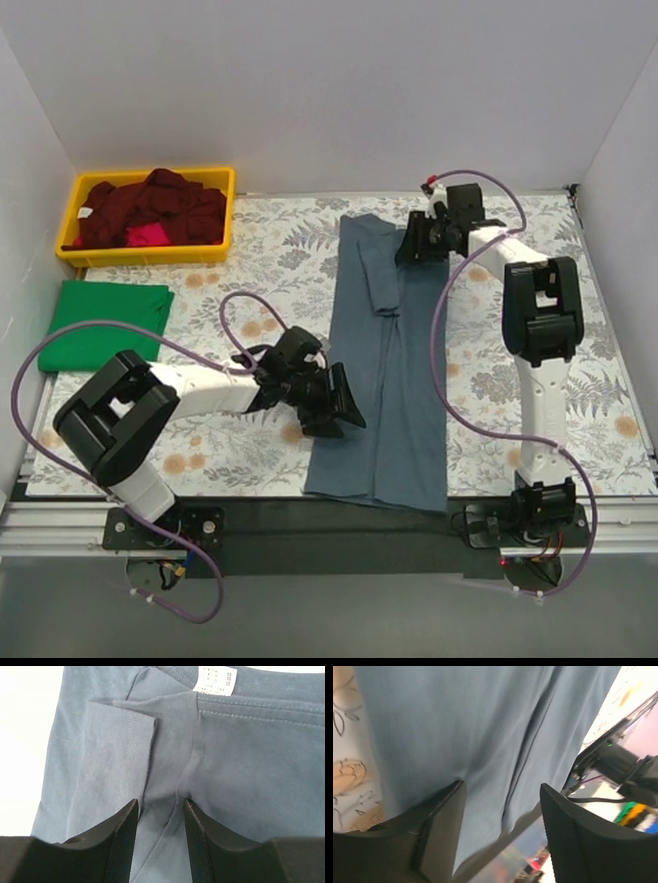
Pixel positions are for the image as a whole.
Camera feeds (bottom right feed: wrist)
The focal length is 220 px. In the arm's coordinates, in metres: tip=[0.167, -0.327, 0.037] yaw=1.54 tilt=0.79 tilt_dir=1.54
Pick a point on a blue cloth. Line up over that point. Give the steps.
Blue cloth: pixel (467, 695)
Spot straight below the gripper: (482, 770)
Error right in the image ~ -0.002 m
Error up in the image ~ 0.063 m
Image right, in the arm's axes = (cos(yaw), sin(yaw)) = (cos(1.54), sin(1.54)) = (0.031, 1.000)
Image up, in the arm's axes = (-sin(yaw), cos(yaw)) = (-1.000, 0.031)
Move = error right * image right + error up * image up = -0.002 * (0.031, 1.000) + 0.063 * (-1.000, 0.031) = (-0.063, 0.000) m
New position = tip + move = (0.167, -0.327) + (-0.063, 0.000) = (0.104, -0.327) m
Length of the move = sqrt((-0.063)**2 + 0.000**2) = 0.063 m
Lined up to begin with (within 0.02 m)? 0.063 >= 0.02, so no
